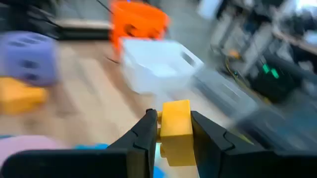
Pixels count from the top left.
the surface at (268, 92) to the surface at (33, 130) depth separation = 2.26 m
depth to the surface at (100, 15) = 3.06 m
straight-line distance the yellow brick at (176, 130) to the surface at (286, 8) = 3.63 m
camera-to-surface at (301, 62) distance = 2.50 m
